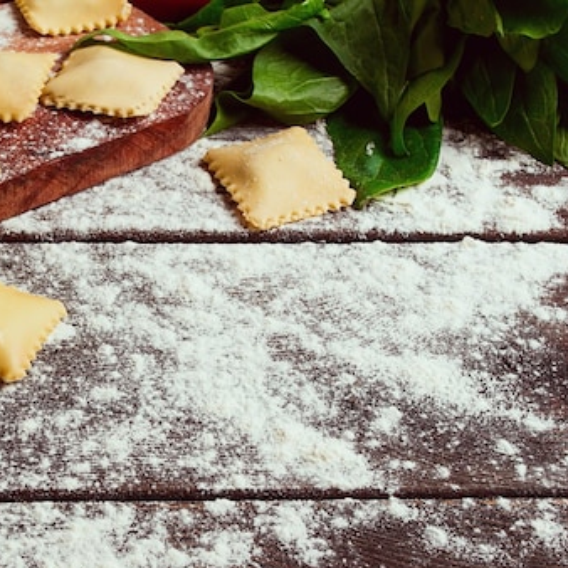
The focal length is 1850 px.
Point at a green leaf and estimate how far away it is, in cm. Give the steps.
Location: (293, 88)
Edges: (222, 98), (347, 99)
Size in the image = √((347 − 222)² + (99 − 98)²) = 125 px
Actual size ≈ 5.0 cm
Depth = focal length × actual size ÷ size in the image = 1850 × 5.0 ÷ 125 = 74.0 cm
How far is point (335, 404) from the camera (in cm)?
63.5
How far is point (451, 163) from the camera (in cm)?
73.9
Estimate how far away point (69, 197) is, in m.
0.718
